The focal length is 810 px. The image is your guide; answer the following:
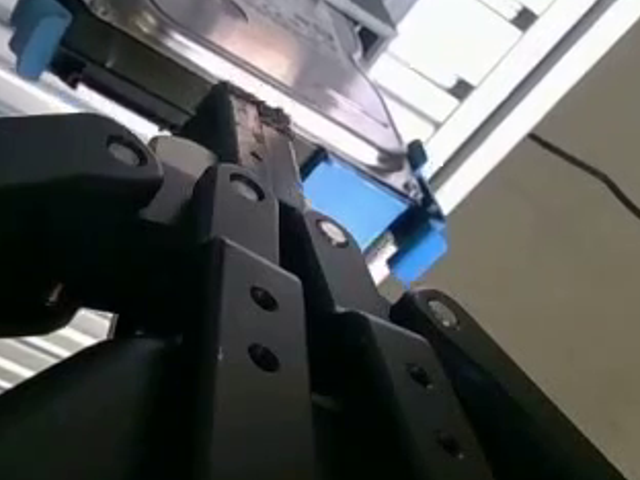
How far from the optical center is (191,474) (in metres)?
0.065

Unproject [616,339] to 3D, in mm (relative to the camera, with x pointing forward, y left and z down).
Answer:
(1660, -563, 187)

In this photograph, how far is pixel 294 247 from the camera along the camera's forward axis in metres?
0.119

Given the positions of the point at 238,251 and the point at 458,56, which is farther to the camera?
the point at 458,56

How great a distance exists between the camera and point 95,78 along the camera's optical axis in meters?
0.179

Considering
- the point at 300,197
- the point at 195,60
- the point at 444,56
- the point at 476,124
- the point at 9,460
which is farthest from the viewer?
the point at 476,124

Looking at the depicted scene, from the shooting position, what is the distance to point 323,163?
19.6cm

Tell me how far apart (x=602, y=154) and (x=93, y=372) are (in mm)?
1406

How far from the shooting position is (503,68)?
366 millimetres

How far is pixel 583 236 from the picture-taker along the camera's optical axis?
149.1 cm

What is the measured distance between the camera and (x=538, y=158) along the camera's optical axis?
54.17 inches

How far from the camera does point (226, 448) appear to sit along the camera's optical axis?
2.69 inches

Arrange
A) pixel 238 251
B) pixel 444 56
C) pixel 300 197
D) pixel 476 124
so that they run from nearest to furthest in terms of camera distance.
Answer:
pixel 238 251
pixel 300 197
pixel 444 56
pixel 476 124

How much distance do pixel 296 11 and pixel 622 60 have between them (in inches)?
45.25

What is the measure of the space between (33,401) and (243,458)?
0.020m

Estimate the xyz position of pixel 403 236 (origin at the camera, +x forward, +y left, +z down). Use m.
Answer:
(0.210, -0.020, -0.001)

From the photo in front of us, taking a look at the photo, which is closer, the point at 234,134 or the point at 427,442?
the point at 427,442

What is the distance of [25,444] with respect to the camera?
0.066 meters

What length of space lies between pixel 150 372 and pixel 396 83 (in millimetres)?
298

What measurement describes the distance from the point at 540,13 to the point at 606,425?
1.631 meters

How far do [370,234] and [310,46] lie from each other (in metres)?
0.061

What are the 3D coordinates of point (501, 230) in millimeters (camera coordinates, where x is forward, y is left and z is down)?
(1464, -311, -19)

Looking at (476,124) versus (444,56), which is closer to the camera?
(444,56)
